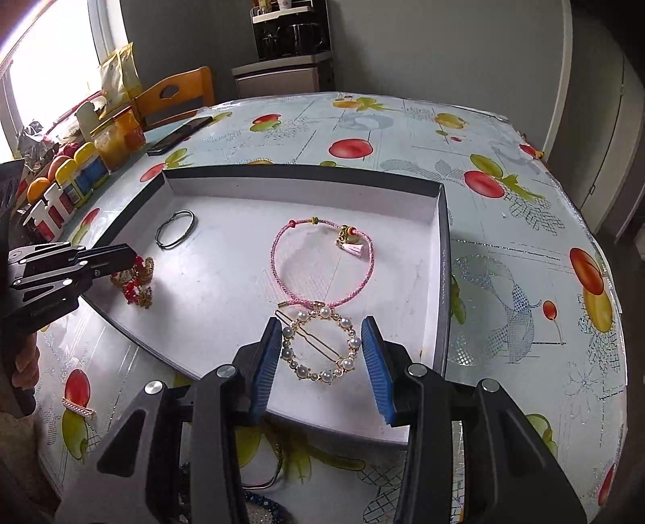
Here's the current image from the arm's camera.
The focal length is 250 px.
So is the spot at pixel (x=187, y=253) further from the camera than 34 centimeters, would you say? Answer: no
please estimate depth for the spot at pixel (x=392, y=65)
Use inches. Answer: Looks like 35.8 inches.
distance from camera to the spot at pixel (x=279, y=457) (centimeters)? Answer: The spot at pixel (x=279, y=457) sits about 10.2 centimeters away.
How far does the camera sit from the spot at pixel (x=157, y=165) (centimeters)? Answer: I'd estimate 35.5 centimeters.
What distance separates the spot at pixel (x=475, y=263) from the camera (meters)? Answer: 0.163 meters or so.
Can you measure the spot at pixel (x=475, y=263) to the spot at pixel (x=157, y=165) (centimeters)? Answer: Best guess: 49.2 centimeters.
